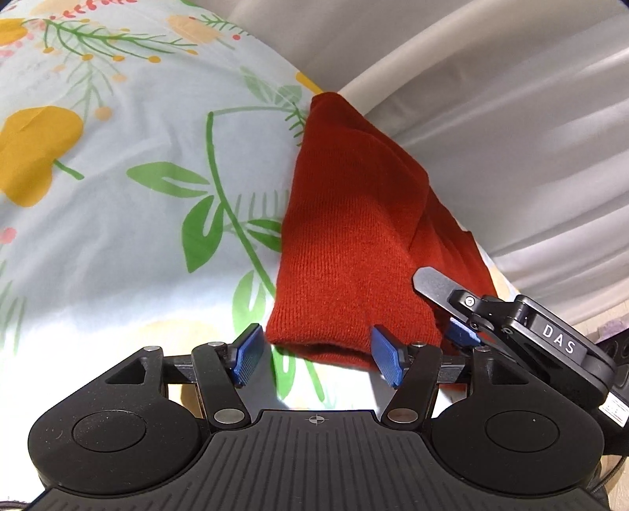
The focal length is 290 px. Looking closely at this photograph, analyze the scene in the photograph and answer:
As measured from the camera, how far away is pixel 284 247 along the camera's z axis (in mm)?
191

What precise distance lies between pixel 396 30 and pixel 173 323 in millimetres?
386

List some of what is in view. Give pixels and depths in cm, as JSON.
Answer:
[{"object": "floral bedsheet", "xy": [118, 197], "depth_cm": 14.0}, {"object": "rust-red knitted garment", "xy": [354, 220], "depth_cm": 18.9}]

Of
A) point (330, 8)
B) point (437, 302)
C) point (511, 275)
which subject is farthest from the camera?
point (511, 275)

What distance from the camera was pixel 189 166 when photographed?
0.180 meters

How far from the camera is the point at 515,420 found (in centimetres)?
5.0

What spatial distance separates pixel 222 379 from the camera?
0.077 meters

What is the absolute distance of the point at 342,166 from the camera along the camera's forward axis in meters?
0.210

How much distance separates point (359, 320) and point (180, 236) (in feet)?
0.370

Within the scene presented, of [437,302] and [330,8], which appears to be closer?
[437,302]

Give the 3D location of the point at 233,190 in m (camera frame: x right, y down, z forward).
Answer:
(-0.057, -0.049, 0.197)

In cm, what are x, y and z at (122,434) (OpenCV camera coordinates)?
(-4.3, 3.9, 4.6)

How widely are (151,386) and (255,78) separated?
29.6cm

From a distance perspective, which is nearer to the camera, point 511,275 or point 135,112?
point 135,112

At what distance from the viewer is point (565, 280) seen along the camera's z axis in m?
0.539

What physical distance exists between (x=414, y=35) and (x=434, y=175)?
24.7 cm

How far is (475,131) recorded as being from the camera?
1.208ft

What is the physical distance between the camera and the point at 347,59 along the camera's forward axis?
0.319 m
